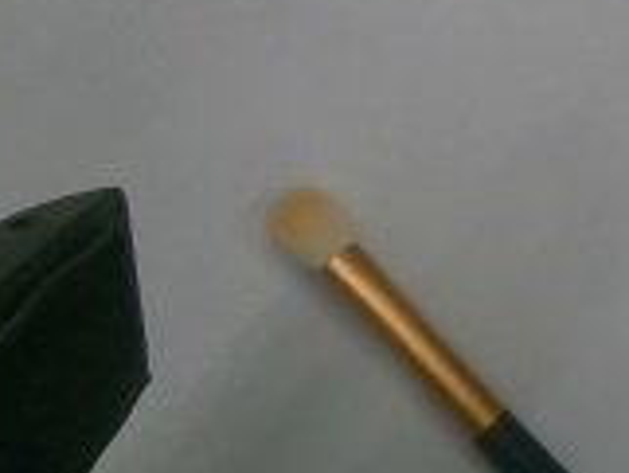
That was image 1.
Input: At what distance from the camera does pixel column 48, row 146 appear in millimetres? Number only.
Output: 148
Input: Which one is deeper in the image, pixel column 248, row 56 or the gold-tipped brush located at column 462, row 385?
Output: pixel column 248, row 56
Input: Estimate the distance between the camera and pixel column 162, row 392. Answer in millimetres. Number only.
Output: 136
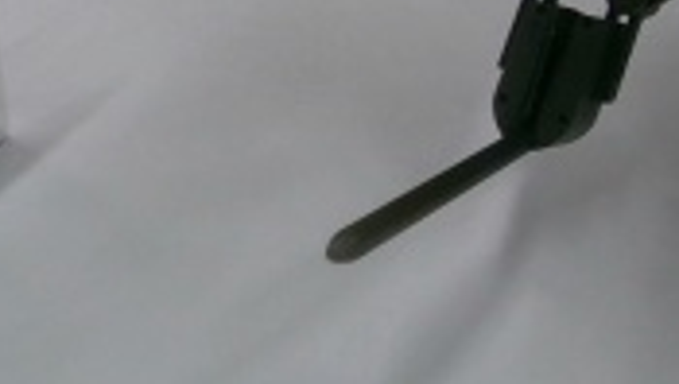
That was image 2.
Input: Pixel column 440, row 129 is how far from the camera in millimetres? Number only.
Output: 320
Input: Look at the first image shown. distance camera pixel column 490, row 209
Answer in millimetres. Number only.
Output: 144
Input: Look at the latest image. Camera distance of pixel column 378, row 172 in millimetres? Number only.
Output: 294
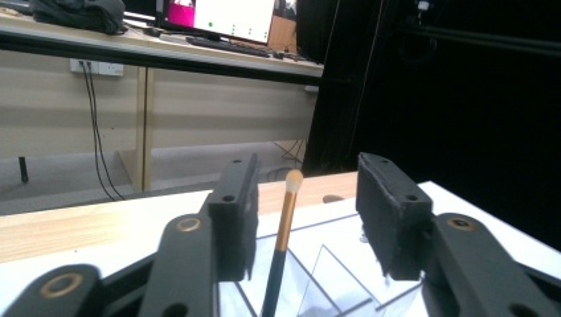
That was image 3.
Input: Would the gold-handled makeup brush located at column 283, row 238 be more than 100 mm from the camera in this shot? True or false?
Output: true
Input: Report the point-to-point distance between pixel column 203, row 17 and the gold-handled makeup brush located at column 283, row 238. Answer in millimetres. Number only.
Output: 1650
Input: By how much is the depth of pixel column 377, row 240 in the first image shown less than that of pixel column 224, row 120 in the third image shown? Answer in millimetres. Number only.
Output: 1440
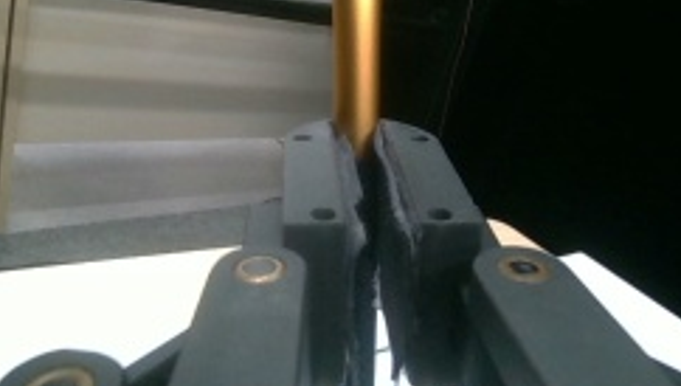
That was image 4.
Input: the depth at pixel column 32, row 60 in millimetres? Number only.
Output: 1297
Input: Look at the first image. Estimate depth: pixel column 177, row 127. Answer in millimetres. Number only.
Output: 149
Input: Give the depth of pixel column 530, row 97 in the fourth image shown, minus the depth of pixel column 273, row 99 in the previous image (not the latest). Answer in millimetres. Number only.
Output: -261
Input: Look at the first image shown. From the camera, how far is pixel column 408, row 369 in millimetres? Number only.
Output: 136
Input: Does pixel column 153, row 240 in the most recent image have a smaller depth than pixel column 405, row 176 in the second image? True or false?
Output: false
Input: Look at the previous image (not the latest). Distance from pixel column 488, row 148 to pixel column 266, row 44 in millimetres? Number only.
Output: 1352
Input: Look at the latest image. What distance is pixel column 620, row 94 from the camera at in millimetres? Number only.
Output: 1272
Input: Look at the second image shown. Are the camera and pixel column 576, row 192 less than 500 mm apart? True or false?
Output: true
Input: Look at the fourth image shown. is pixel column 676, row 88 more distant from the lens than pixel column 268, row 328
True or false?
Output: true
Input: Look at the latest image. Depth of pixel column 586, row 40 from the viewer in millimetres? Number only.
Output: 1326
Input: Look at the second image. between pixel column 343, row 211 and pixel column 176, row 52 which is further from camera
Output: pixel column 176, row 52
